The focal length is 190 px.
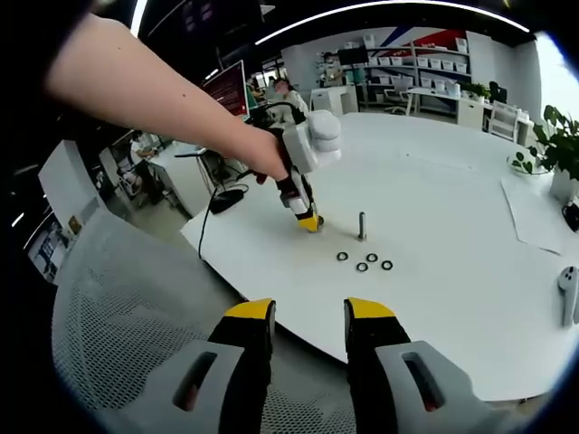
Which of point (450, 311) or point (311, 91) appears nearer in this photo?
point (450, 311)

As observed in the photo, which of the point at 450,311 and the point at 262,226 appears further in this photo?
the point at 262,226

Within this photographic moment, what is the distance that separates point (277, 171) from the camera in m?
0.25

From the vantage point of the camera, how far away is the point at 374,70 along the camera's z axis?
3.92 m

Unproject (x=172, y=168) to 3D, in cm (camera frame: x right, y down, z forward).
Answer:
(-126.5, -45.8, 149.8)

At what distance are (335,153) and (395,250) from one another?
0.19 metres

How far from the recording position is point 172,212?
86.48 inches

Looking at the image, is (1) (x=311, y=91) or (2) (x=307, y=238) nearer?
(2) (x=307, y=238)

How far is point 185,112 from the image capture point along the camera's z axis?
0.15 m

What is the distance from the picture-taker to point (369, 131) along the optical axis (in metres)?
0.75

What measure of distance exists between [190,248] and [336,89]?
3890 mm

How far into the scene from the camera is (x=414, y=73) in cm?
330.1

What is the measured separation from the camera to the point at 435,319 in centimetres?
18.0

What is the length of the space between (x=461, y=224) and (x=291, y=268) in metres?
0.34

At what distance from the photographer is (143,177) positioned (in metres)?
2.43

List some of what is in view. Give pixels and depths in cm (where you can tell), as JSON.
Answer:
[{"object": "washers", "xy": [362, 267], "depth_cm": 28.2}, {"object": "black cable", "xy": [204, 221]}, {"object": "thin stud", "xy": [362, 227], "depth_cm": 30.7}, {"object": "grey mesh chair", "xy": [118, 317]}]

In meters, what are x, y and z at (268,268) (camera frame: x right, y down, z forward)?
(-0.060, 0.094, 0.325)

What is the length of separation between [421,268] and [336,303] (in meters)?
0.14
